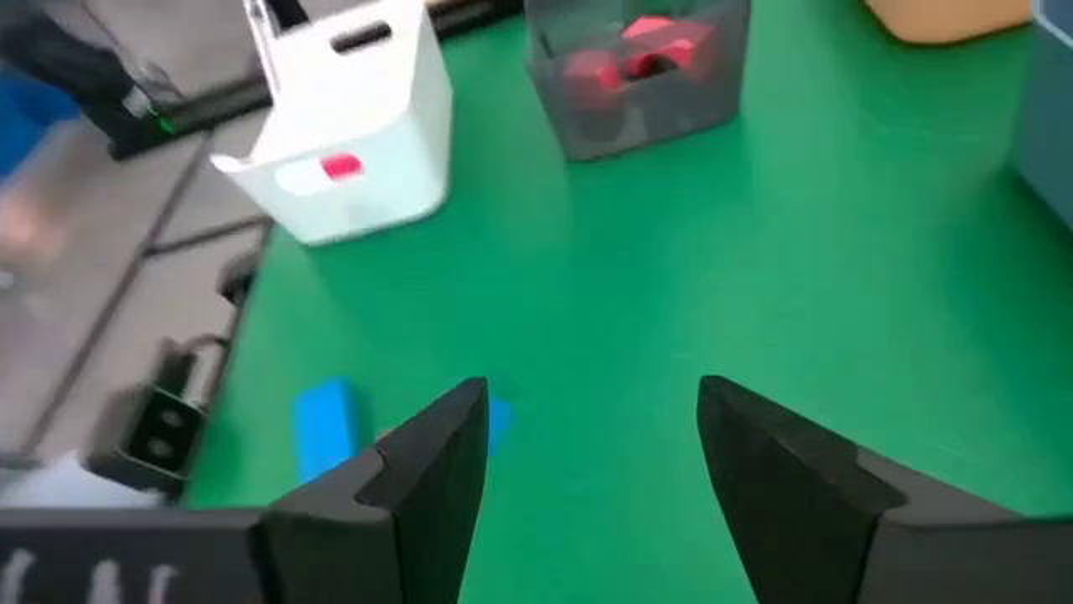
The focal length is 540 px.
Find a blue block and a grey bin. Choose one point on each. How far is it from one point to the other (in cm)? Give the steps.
Blue block: at (326, 405), depth ≈ 27.9 cm
Grey bin: at (661, 101), depth ≈ 32.2 cm
Difference across the image ≈ 25.2 cm
Depth difference = 32.2 - 27.9 = 4.3 cm
Distance = sqrt(difference across the image^2 + depth difference^2) = sqrt(25.2^2 + 4.3^2) = 25.6 cm
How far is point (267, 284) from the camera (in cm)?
37.8
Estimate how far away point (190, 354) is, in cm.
33.3
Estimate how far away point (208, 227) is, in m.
2.087
